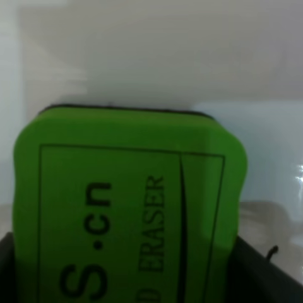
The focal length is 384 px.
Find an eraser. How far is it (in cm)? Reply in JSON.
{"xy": [129, 209], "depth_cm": 9.8}
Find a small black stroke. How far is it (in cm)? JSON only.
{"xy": [273, 253], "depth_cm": 12.8}
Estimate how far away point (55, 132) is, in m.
0.093
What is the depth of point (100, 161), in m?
0.095
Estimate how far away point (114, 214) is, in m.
0.098
